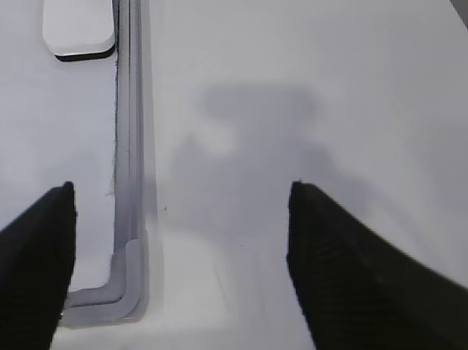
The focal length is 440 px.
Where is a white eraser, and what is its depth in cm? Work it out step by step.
Pixel: (78, 27)
Endpoints: (44, 6), (112, 6)
Size in pixels = 112 - 44 = 68 px
Actual size ≈ 6.2 cm
Depth = focal length * actual size / size in pixels = 440 * 6.2 / 68 = 40.1 cm
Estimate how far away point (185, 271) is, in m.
0.297
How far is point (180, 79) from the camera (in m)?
0.394
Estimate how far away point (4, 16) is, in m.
0.434
